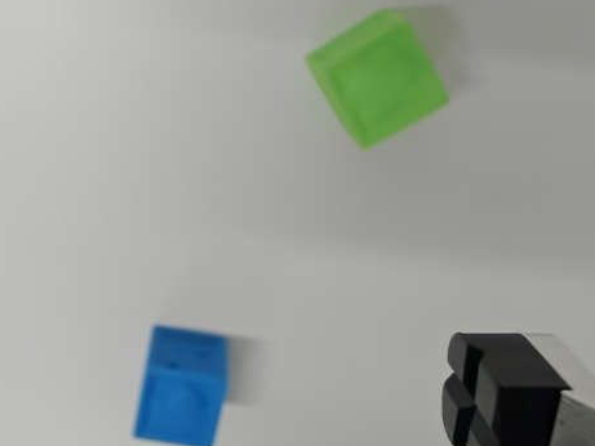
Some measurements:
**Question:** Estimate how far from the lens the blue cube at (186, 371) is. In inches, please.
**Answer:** 16.7 in.

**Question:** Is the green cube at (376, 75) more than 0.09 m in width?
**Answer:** No.

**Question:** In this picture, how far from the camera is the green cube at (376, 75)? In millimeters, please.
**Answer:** 364 mm.

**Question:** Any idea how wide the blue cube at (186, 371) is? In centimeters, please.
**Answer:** 5.4 cm.

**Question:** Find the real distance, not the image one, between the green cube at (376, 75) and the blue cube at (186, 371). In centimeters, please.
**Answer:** 22.0 cm.

